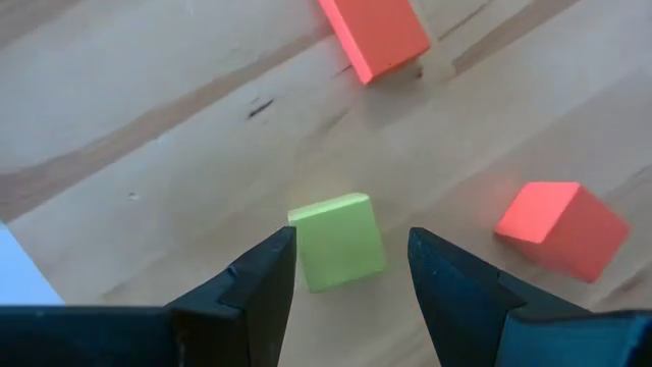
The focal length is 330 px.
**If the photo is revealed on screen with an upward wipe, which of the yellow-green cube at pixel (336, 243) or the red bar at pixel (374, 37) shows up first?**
the yellow-green cube

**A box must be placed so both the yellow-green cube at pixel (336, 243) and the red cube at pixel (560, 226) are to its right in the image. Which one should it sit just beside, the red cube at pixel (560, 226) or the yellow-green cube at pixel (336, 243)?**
the yellow-green cube

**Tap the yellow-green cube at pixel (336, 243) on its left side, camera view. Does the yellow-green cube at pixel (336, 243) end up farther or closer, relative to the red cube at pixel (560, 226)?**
closer

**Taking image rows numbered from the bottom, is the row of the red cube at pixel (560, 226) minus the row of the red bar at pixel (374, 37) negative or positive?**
negative

